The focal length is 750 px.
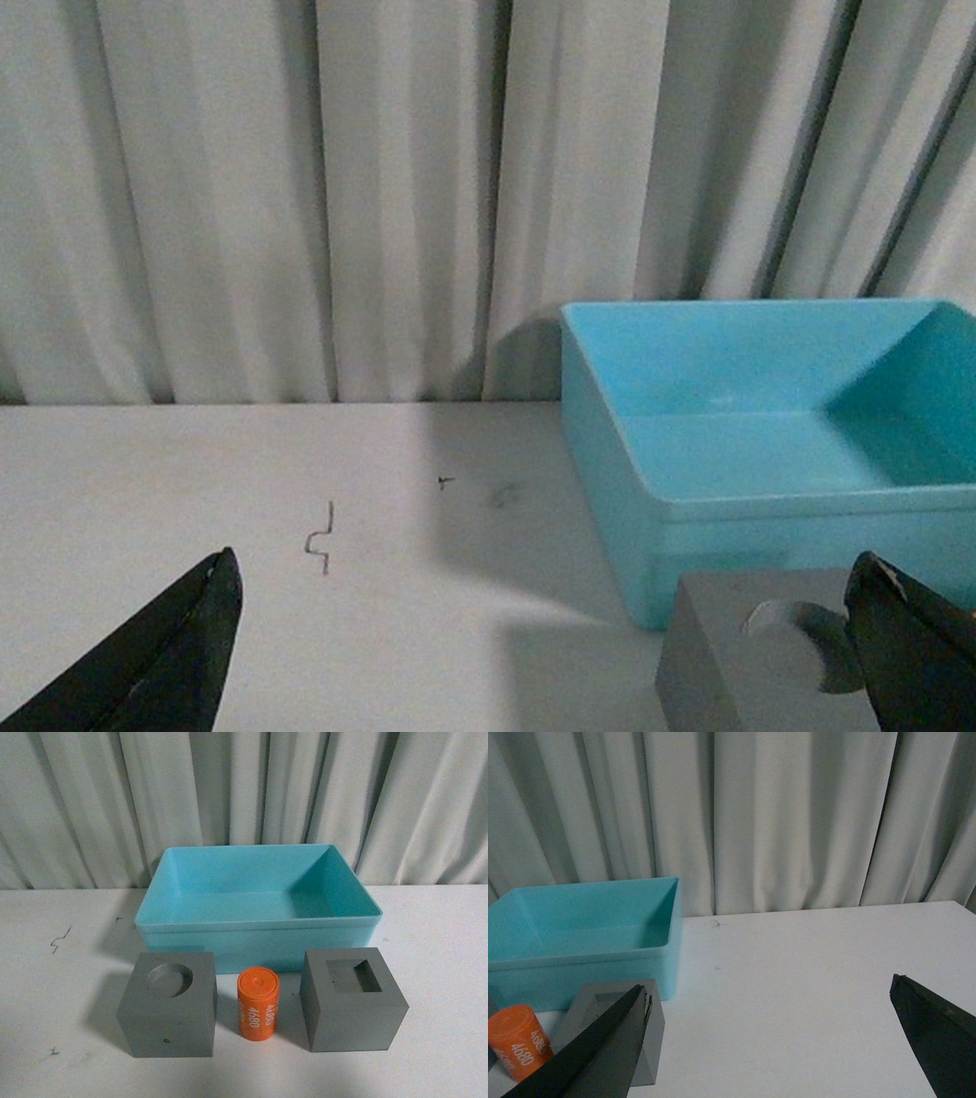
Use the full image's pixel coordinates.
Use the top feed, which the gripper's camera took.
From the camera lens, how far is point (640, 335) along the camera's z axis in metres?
0.574

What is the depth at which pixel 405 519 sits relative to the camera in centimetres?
49.4

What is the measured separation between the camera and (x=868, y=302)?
587mm

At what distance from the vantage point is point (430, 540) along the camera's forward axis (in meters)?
0.477

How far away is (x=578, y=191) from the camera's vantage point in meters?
0.524

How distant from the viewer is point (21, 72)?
0.461 m

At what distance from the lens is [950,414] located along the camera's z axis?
1.910 ft

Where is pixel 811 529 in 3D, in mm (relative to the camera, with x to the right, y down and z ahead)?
(161, 82, 373)

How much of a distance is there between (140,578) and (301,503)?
0.111 metres

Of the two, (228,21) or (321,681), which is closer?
(321,681)

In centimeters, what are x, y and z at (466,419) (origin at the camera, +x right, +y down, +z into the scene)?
(-1.7, 4.3, 60.1)

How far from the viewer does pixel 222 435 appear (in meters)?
0.568

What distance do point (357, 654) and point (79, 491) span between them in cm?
25.0

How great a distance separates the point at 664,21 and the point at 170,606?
0.483 metres

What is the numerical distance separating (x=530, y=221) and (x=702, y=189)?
5.20 inches

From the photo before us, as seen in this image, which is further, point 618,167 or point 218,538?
point 618,167

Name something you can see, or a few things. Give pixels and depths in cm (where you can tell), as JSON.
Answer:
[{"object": "round-recess gray cube", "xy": [763, 728], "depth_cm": 27.2}, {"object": "blue box", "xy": [799, 488]}]
